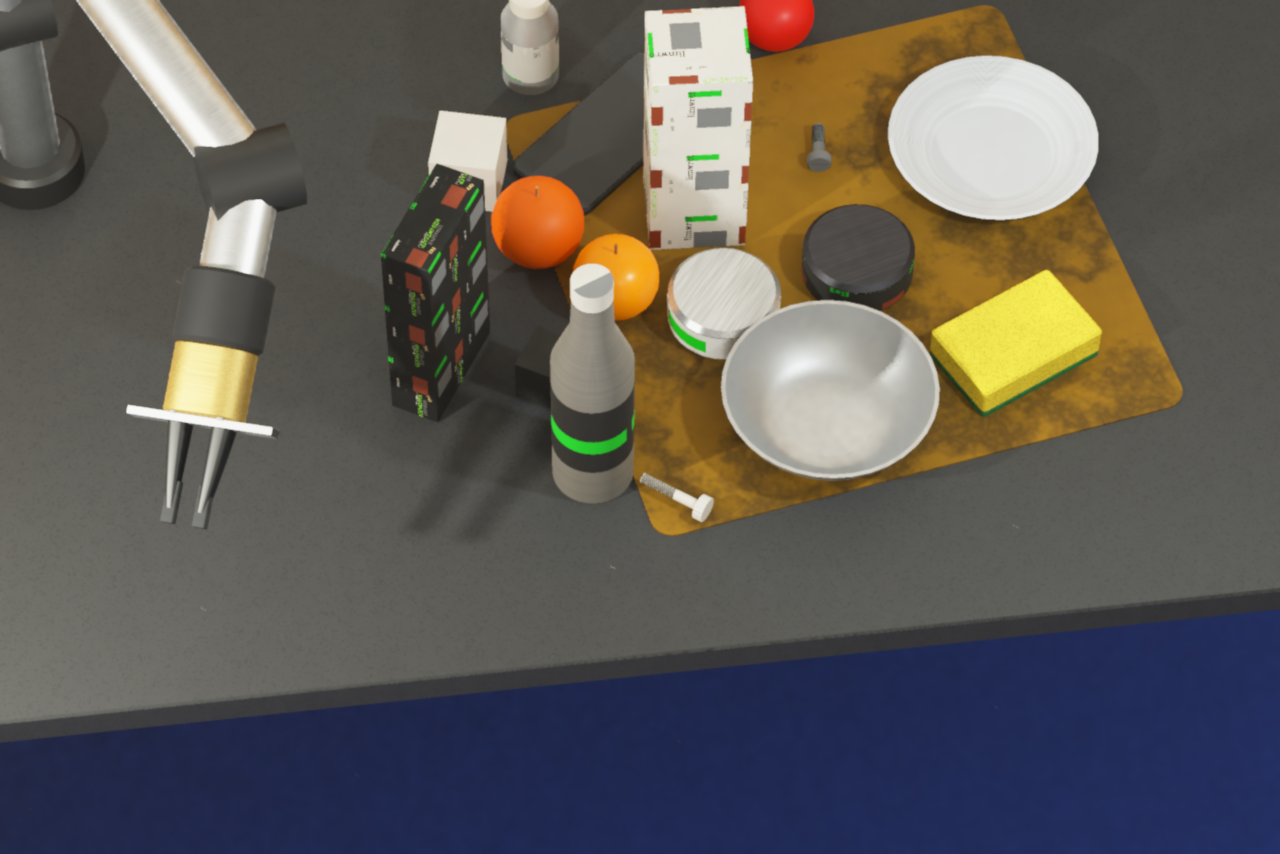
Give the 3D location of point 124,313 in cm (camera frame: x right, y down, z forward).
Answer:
(-39.1, -8.6, 305.8)

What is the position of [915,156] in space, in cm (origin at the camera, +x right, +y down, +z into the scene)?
(21.4, -21.0, 313.3)

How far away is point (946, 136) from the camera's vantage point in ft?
10.350

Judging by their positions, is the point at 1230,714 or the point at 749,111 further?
the point at 1230,714

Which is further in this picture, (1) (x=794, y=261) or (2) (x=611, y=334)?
(1) (x=794, y=261)

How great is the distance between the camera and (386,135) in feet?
10.363

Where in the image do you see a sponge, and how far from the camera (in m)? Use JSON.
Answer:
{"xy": [1015, 343], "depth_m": 3.006}

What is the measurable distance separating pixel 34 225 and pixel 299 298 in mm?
218

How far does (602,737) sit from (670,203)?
28.59 inches

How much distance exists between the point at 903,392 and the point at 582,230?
277 mm

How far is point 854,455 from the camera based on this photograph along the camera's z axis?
2.980m

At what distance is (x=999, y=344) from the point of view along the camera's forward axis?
9.861ft

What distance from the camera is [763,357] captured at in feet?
9.871

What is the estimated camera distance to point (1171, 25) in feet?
10.593

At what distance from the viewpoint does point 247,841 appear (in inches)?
139.90

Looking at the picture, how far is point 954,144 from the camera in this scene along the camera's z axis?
315.0cm

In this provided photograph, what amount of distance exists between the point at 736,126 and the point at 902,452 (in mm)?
271

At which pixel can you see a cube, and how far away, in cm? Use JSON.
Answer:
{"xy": [472, 149], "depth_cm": 308.5}

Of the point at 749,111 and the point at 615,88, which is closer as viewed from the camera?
the point at 749,111
